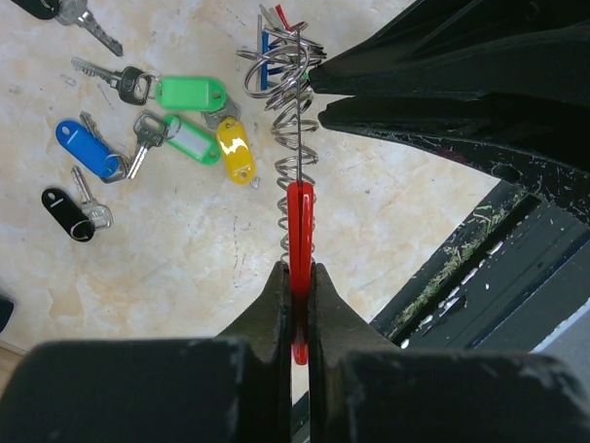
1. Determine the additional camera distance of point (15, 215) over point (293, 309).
Roughly 20.3 cm
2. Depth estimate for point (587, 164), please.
Roughly 11.3 cm
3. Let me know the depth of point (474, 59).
Roughly 11.5 cm
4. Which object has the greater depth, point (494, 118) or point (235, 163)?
Point (235, 163)
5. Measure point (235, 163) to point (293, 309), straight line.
Roughly 19.8 cm
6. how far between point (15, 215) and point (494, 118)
Roughly 33.8 cm
